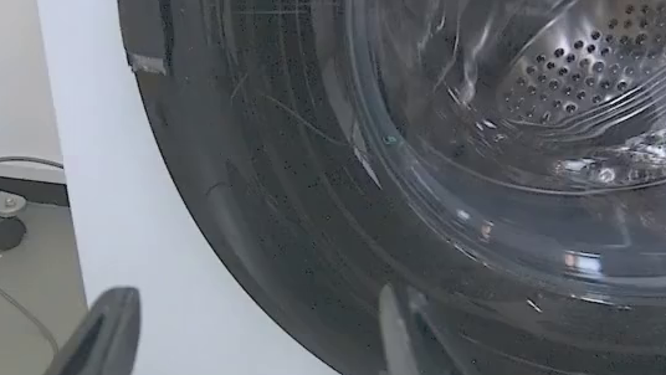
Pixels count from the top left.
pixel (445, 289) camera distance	0.354m.
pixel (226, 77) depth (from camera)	0.289m.
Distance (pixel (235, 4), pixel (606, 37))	0.199m.
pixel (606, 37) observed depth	0.347m.
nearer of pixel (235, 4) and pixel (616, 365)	Pixel (235, 4).
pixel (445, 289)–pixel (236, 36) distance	0.181m.
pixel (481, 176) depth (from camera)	0.371m.
